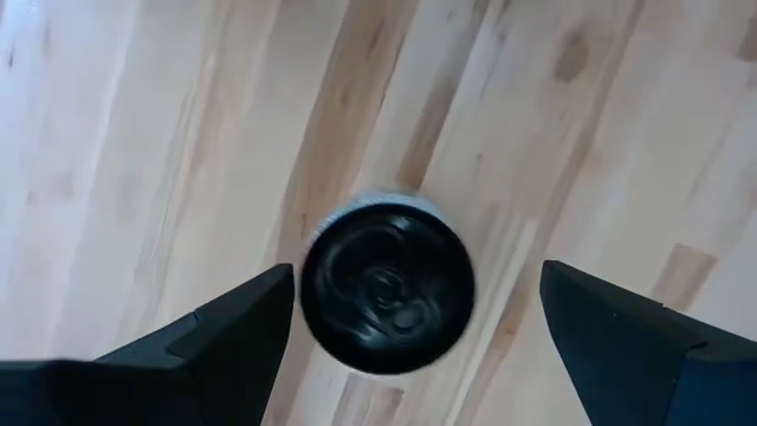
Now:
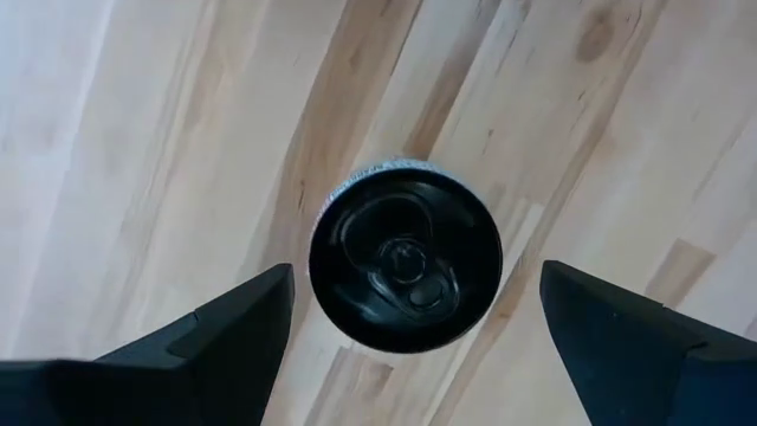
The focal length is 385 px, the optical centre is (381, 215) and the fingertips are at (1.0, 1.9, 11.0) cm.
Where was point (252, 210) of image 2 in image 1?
[257, 245]
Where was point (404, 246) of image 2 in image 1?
[384, 274]
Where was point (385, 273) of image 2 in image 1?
[368, 300]
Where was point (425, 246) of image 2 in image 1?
[403, 274]
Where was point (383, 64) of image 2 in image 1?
[372, 100]
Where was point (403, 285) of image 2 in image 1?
[386, 310]
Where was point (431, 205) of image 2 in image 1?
[406, 236]
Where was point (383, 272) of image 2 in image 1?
[367, 299]
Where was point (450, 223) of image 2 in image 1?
[423, 248]
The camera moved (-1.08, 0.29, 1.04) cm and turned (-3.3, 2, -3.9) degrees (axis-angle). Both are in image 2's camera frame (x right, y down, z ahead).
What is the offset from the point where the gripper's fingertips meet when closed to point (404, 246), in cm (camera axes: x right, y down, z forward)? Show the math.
Match in image 1: (384, 274)
Lens distortion: small
Corrected for the turn = (384, 274) rotated by (3.3, -2, 3.9) degrees = (367, 251)
Parallax in x = 367 - 404 = -37 px
Pixels from centre = 367 - 381 = -14 px
Depth = (focal length · move right - pixels from centre · move ahead) / parallax = (385 · (-1.08) - (-14) · 1.04) / (-37) = (-415.8 - (-14.56)) / (-37) = -401.24 / (-37) = 10.8 cm
Right of the camera = (x - centre x) · depth / focal length = (404 - 381) · 10.8 / 385 = 0.6 cm
Down from the camera = (y - centre y) · depth / focal length = (246 - 215) · 10.8 / 385 = 0.9 cm
Offset = (right, down, depth) - fingertips = (0.6, 0.9, 10.8) - (1.0, 1.9, 11.0) = (-0.4, -1.0, -0.2) cm
Would the fingertips close on that exact spot? maybe
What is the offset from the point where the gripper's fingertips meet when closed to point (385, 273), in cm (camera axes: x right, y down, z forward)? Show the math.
Match in image 1: (368, 300)
Lens distortion: small
Corrected for the turn = (368, 300) rotated by (3.3, -2, 3.9) degrees = (350, 276)
Parallax in x = 350 - 385 = -35 px
Pixels from centre = 350 - 381 = -31 px
Depth = (focal length · move right - pixels from centre · move ahead) / parallax = (385 · (-1.08) - (-31) · 1.04) / (-35) = (-415.8 - (-32.24)) / (-35) = -383.56 / (-35) = 11.0 cm
Right of the camera = (x - centre x) · depth / focal length = (385 - 381) · 11.0 / 385 = 0.1 cm
Down from the camera = (y - centre y) · depth / focal length = (273 - 215) · 11.0 / 385 = 1.7 cm
Offset = (right, down, depth) - fingertips = (0.1, 1.7, 11.0) - (1.0, 1.9, 11.0) = (-0.9, -0.2, 0.0) cm
Would the fingertips close on that exact spot? yes
